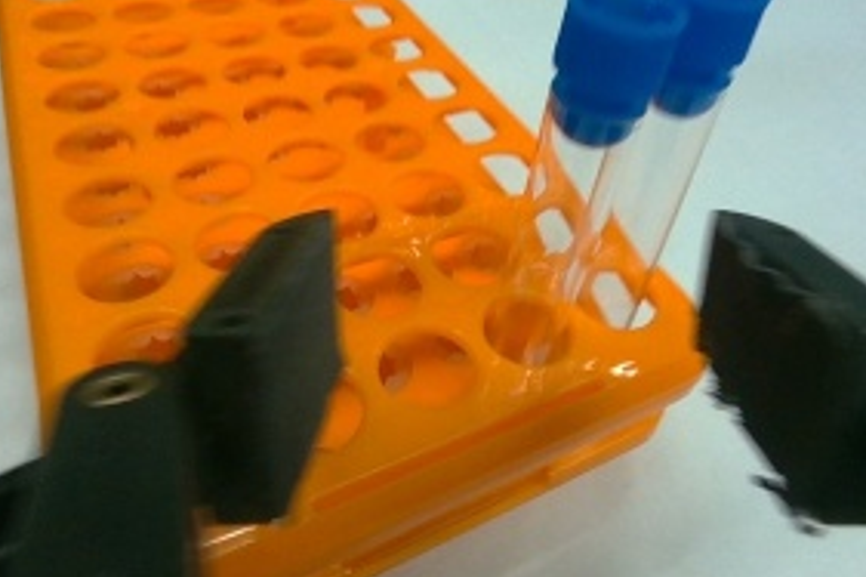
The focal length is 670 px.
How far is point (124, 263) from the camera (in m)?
0.138
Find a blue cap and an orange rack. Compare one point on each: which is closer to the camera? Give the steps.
Blue cap: at (620, 29), depth ≈ 8.4 cm
Orange rack: at (238, 94), depth ≈ 18.4 cm
Compare the depths: 8.4 < 18.4
Closer: blue cap
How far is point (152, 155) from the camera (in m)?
0.161
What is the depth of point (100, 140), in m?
0.165
